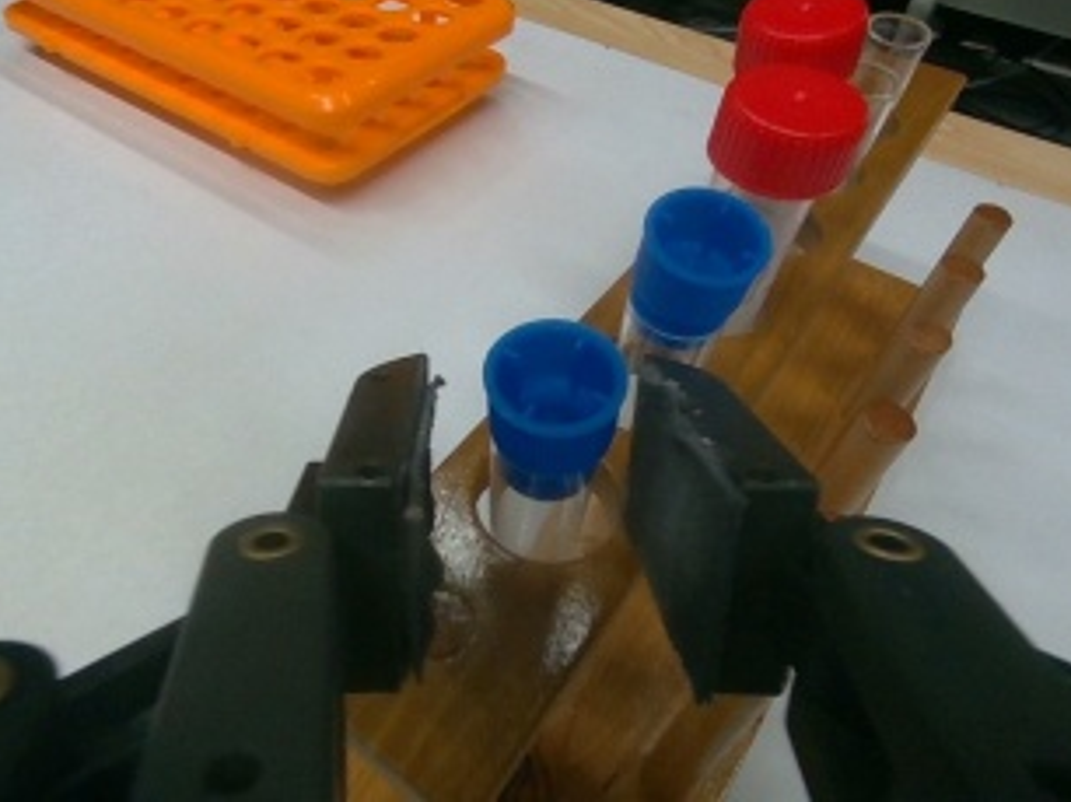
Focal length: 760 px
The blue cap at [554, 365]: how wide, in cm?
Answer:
1.2cm.
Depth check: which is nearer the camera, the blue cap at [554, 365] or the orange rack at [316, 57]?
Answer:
The blue cap.
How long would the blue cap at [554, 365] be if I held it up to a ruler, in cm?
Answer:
1.9cm.
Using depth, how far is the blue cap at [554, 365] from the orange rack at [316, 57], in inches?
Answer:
10.2in.
